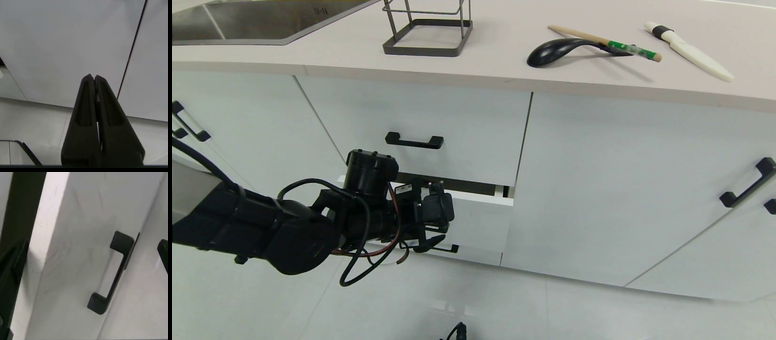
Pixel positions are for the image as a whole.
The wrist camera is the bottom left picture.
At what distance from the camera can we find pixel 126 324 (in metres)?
0.63

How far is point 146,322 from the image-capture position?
1.927 feet

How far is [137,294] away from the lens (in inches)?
23.53

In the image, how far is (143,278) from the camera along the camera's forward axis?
0.59 m

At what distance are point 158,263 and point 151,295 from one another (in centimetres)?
11.0

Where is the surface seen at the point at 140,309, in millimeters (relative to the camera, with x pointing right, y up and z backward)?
(197, -188, -599)

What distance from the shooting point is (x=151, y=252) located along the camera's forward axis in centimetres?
58.7

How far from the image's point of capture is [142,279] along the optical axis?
1.931 ft

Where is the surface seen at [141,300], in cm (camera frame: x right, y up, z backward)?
(19.9, -15.3, -59.1)

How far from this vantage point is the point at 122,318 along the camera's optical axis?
637 millimetres

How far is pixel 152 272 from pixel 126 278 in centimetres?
15.4

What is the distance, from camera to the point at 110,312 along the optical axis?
49.0cm
